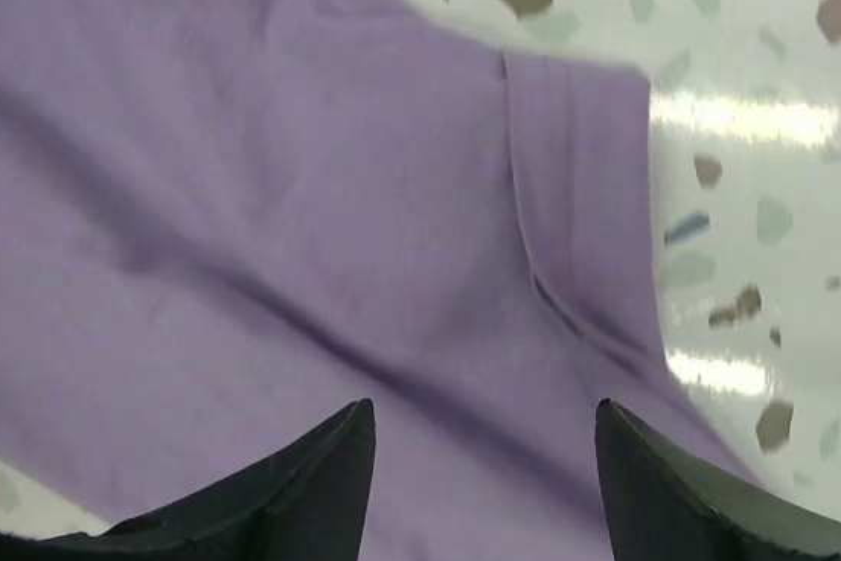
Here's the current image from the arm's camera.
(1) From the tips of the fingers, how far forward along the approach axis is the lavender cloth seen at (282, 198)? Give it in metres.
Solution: 0.100 m
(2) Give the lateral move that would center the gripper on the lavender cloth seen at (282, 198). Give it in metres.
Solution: left 0.075 m
